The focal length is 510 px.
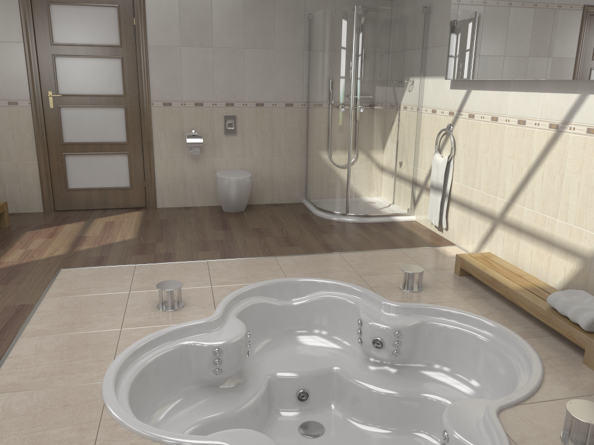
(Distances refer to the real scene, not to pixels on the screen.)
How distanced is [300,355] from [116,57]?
3337 millimetres

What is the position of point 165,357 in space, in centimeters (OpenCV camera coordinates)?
(-66, 68, 260)

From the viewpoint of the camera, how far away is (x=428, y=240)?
4.32 m

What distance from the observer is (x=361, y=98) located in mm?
4561

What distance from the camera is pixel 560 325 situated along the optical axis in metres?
2.58

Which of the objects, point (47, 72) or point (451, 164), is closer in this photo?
point (451, 164)

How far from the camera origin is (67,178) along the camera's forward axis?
503 cm

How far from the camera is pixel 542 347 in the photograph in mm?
2577

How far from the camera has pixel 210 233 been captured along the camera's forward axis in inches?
174

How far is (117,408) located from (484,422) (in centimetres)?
144

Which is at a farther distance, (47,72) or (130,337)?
(47,72)

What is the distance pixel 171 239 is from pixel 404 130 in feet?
7.48

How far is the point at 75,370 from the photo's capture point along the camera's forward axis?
2.31 metres

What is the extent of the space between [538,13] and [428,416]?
241 centimetres

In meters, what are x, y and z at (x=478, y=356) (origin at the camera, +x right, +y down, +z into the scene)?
(1.00, 0.74, 2.82)

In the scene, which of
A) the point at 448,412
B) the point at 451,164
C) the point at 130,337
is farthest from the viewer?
the point at 451,164

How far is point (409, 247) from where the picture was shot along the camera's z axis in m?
4.13

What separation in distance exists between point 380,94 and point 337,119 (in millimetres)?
431

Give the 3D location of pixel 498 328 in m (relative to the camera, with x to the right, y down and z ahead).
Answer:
(1.08, 0.57, 2.75)

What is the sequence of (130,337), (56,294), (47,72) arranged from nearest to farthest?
(130,337) < (56,294) < (47,72)

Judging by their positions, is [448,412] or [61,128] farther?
[61,128]

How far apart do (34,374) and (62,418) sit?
402 millimetres

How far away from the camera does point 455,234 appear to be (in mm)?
4205
